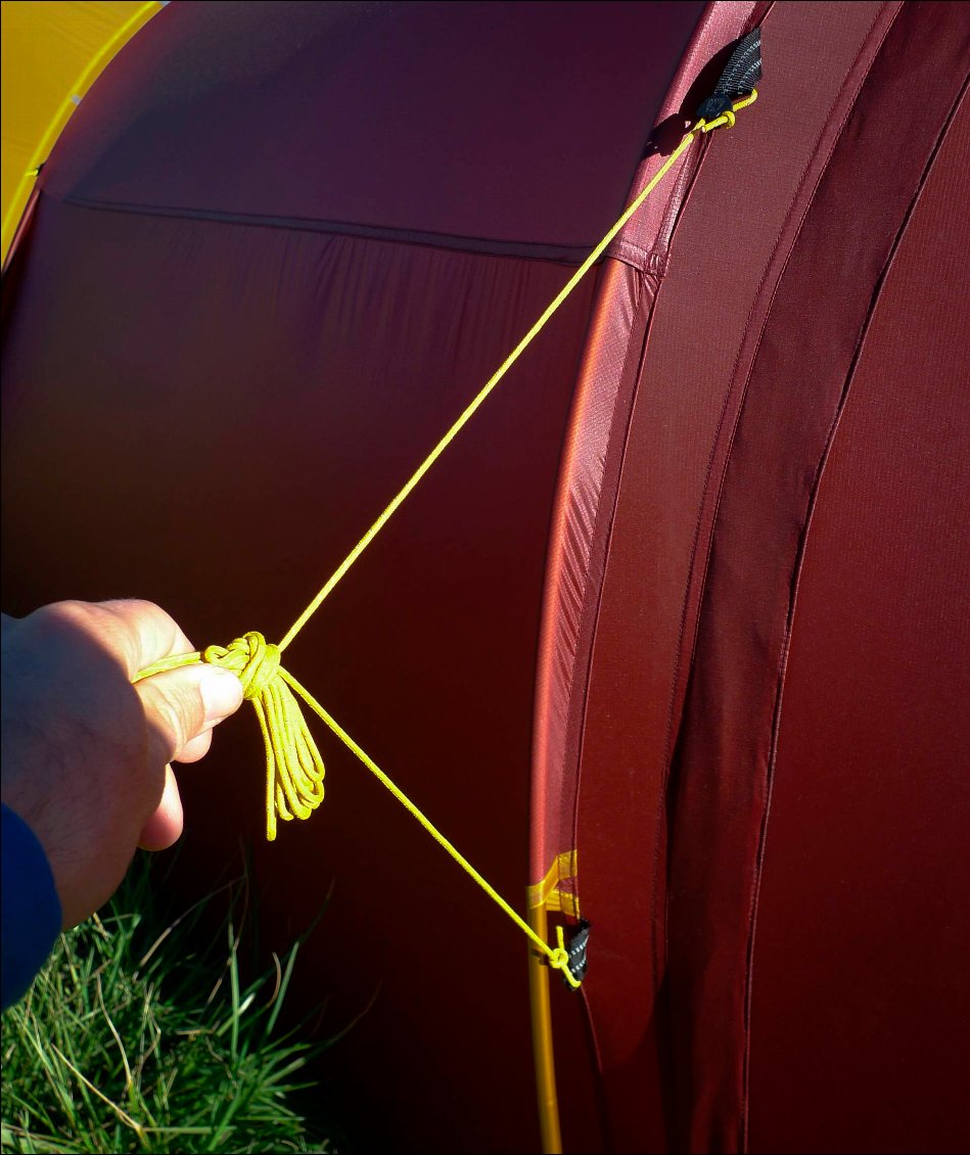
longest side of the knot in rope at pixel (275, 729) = 12.0cm.
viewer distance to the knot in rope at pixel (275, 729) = 103.2cm.
